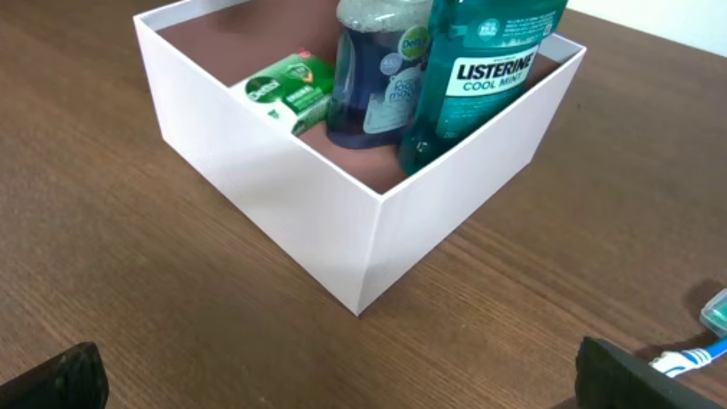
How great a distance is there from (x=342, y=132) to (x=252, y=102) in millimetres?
67

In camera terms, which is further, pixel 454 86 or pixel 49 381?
pixel 454 86

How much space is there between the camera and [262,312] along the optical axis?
24.6cm

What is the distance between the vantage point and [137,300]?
24.1cm

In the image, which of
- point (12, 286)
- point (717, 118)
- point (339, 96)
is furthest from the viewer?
point (717, 118)

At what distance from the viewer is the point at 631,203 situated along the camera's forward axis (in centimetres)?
33.9

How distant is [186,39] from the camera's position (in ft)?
0.949

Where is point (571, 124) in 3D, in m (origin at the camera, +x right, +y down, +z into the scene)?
(0.171, -0.067, 0.398)

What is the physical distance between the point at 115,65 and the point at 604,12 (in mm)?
522

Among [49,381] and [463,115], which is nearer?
[49,381]

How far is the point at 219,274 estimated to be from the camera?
0.258 metres

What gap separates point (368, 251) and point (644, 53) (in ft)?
1.476

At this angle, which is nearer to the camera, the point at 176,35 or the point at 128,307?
the point at 128,307

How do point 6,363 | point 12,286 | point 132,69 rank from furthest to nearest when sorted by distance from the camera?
point 132,69 > point 12,286 > point 6,363

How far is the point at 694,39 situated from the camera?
20.38 inches

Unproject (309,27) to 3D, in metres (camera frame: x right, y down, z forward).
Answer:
(-0.043, -0.141, 0.368)

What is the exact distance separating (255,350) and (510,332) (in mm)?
136

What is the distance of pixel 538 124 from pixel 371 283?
0.506ft

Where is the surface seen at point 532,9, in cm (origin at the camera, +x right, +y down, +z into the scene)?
(8.5, -9.9, 24.1)

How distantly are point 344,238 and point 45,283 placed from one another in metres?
0.167

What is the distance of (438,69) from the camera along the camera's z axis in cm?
26.4

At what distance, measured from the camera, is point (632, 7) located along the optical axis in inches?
20.79

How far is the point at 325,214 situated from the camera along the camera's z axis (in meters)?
0.216
